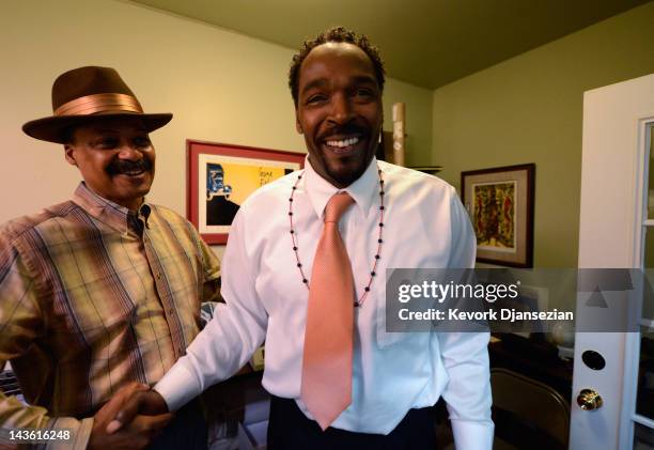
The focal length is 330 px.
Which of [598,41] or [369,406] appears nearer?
[369,406]

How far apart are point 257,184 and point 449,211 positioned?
1.37 m

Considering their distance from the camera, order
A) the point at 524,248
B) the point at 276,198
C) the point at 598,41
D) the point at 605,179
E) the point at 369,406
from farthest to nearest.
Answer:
the point at 524,248 > the point at 598,41 > the point at 605,179 > the point at 276,198 > the point at 369,406

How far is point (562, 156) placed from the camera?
73.2 inches

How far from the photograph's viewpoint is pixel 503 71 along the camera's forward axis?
6.95 feet

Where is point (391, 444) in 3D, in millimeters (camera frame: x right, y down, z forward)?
(145, 493, 733)

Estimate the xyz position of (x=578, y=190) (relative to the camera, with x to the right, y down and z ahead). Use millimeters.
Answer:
(1389, -189, 1799)

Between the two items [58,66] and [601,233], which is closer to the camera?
[601,233]

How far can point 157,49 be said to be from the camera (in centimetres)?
164

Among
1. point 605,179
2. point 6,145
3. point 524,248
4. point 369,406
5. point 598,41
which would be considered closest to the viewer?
point 369,406

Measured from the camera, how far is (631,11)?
1.56 meters

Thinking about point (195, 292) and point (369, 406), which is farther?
point (195, 292)

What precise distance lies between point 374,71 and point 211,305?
831 mm

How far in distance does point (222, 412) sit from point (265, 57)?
206 centimetres

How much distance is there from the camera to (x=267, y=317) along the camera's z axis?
884 millimetres

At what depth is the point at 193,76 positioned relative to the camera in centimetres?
173

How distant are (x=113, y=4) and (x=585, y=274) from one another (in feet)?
7.46

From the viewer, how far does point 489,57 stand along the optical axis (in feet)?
6.74

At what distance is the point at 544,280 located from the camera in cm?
199

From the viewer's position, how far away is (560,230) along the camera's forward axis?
74.3 inches

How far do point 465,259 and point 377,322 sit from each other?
28 cm

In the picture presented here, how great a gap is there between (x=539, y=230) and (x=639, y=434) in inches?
46.7

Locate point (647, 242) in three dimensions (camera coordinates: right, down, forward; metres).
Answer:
(1.00, 0.05, 1.02)
